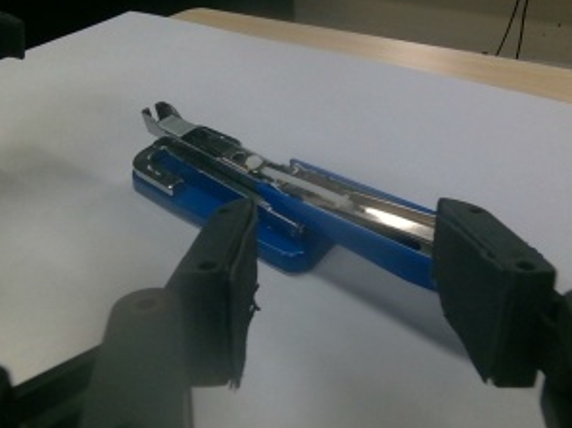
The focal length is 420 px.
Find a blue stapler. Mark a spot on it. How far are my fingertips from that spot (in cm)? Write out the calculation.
Where the fingertips would meet: at (341, 229), depth ≈ 11.2 cm
Blue stapler: at (196, 171), depth ≈ 21.7 cm
Forward = object depth − fingertip depth = 21.7 − 11.2 = 10.5 cm
Right of the fingertips ≈ -6.7 cm
Down from the fingertips ≈ -2.4 cm
Total distance = √(forward² + right² + down²) = √(10.5² + (-6.7)² + (-2.4)²) = 12.7 cm
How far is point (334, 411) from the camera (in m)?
0.141
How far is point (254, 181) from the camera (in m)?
0.195
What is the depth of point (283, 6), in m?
1.246
